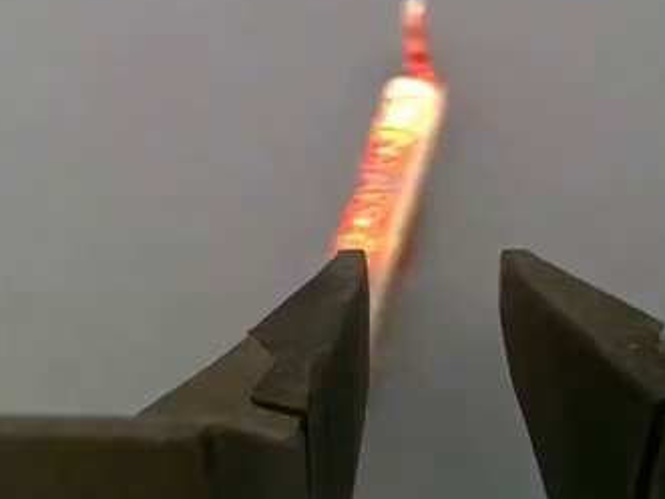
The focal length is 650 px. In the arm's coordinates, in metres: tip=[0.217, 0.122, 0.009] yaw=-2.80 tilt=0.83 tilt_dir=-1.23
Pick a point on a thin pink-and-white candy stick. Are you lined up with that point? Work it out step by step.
Thin pink-and-white candy stick: pixel (392, 172)
Where the gripper would land if it went straight down: (426, 322)
Offset right in the image ≈ -0.007 m
Offset up in the image ≈ 0.028 m
Image right, in the arm's axes = (cos(yaw), sin(yaw)) = (cos(-2.80), sin(-2.80)) = (-0.942, -0.335)
Image up, in the arm's axes = (-sin(yaw), cos(yaw)) = (0.335, -0.942)
Move = offset right × image right + offset up × image up = -0.007 × (-0.942, -0.335) + 0.028 × (0.335, -0.942) = (0.016, -0.024) m
New position = tip + move = (0.217, 0.122) + (0.016, -0.024) = (0.233, 0.098) m
Distance to move = √(0.016² + (-0.024)²) = 0.029 m
Lined up (within 0.02 m)? 0.029 ≥ 0.02, so no
